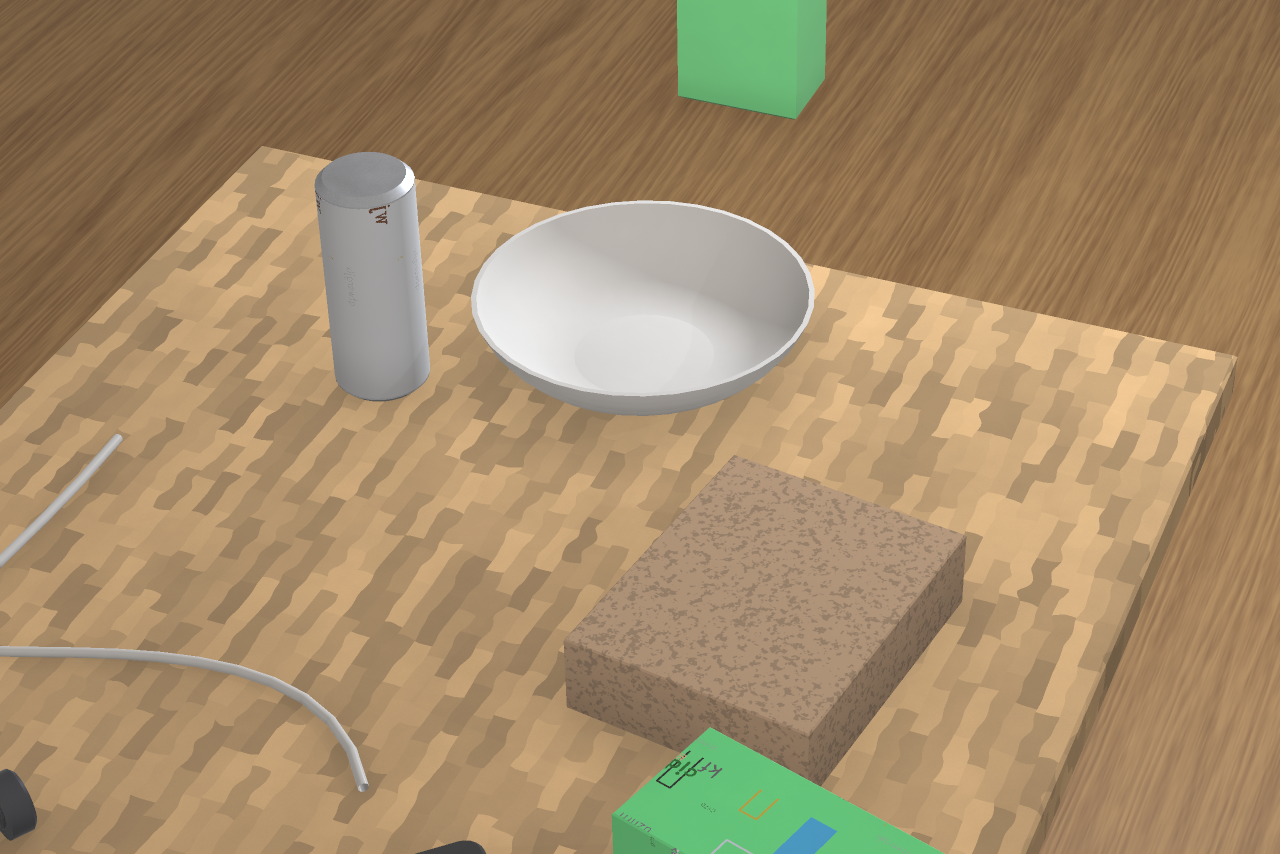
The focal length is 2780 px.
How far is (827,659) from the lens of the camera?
1297 millimetres

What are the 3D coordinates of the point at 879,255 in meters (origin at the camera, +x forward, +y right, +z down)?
(2.769, 0.239, -0.171)

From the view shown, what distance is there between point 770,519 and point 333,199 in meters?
0.292

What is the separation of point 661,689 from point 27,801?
0.294 m

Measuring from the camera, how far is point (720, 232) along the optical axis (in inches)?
63.07

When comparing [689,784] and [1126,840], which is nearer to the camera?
[689,784]

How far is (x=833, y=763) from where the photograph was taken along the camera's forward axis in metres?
1.298

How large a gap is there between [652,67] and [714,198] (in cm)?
27.7

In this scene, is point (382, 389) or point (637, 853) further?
point (382, 389)

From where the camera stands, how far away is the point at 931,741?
1.316m

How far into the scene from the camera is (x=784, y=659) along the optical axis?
4.258 ft

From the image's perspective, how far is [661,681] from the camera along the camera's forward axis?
50.83 inches

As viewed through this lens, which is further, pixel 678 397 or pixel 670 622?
pixel 678 397

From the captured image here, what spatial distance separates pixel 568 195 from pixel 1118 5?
0.726m

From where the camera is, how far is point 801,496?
1394 mm

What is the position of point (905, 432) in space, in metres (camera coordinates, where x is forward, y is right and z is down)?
(1.507, 0.144, 0.003)

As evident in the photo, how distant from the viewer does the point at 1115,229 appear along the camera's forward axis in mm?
2798

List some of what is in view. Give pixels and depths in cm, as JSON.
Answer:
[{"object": "box", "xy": [766, 620], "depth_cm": 132.0}]
